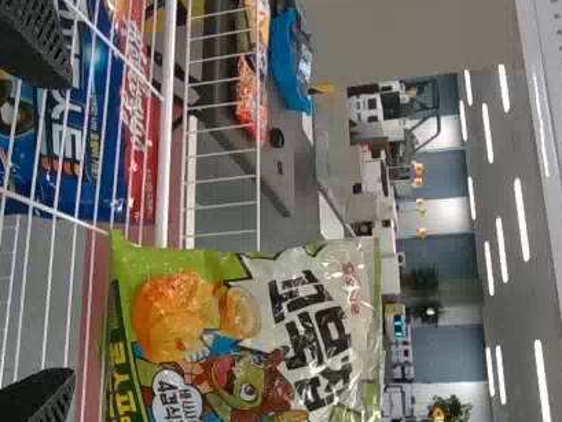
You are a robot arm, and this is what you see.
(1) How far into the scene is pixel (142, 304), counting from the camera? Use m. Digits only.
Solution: 0.404
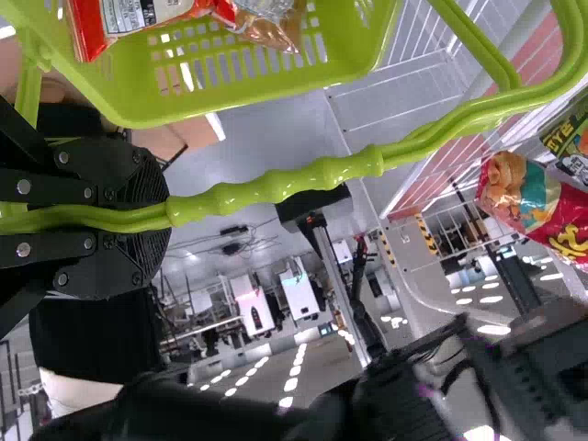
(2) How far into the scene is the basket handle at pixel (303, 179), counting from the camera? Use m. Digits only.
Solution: 0.166
